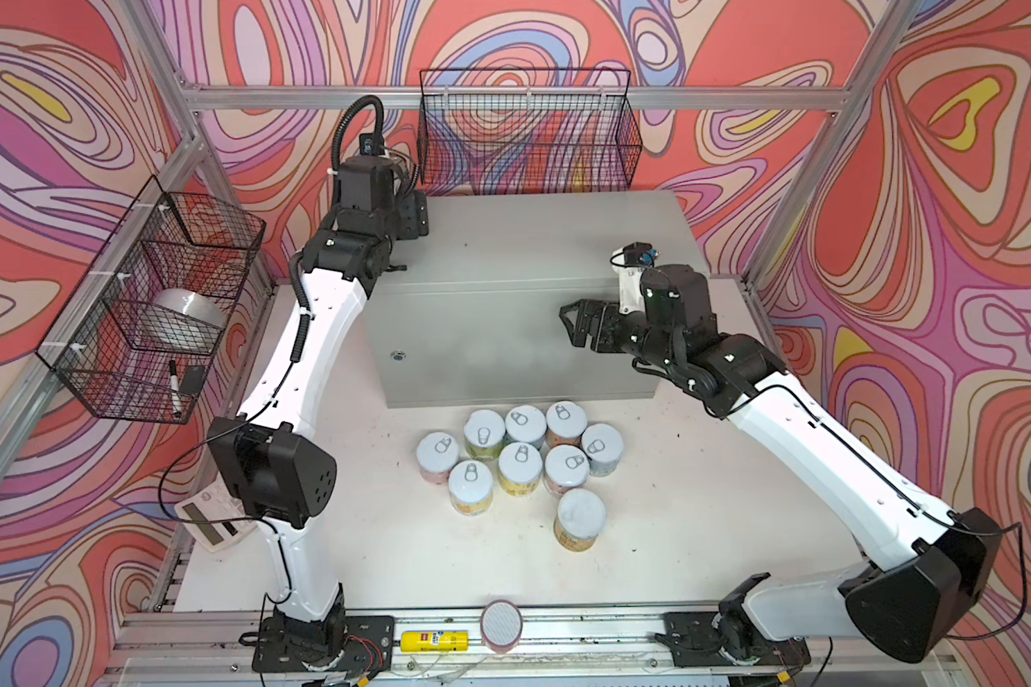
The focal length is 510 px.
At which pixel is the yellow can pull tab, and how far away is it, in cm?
(470, 484), 85.4 cm
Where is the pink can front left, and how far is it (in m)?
(435, 452), 0.891 m
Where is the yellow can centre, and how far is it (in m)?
(520, 464), 0.874 m
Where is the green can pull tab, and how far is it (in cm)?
(484, 430), 91.2 cm
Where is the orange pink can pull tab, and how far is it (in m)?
(563, 419), 0.930 m
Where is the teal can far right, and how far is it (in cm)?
(604, 444), 90.0 cm
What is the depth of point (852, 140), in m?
0.950
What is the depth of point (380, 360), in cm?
89.3
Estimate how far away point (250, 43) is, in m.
0.861
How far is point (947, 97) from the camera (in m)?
0.743
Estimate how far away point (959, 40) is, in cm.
73.3
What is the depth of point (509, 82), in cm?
93.1
